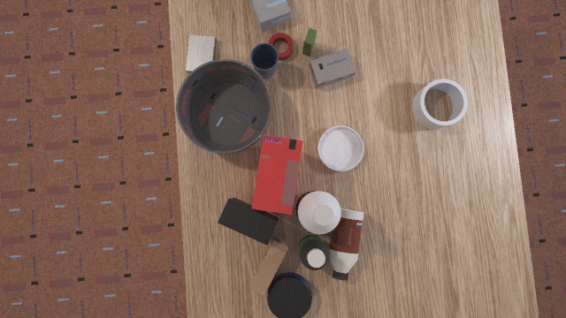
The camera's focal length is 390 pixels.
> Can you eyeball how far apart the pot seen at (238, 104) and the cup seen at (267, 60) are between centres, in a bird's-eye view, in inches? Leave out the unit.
4.7
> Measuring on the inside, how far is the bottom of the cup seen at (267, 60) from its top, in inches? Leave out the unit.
3.0
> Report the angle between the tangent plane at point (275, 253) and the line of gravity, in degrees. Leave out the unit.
90
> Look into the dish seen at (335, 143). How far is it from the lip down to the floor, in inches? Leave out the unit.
0.5
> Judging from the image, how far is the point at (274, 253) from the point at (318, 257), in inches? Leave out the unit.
3.9
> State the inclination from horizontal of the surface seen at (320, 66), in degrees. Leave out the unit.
0
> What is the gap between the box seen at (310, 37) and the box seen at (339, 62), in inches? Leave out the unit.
0.7
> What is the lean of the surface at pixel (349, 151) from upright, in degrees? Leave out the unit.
90
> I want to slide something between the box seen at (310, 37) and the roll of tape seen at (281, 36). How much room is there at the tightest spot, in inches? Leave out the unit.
0.8
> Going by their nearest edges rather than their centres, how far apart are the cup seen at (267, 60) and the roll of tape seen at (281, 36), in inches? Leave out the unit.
0.3
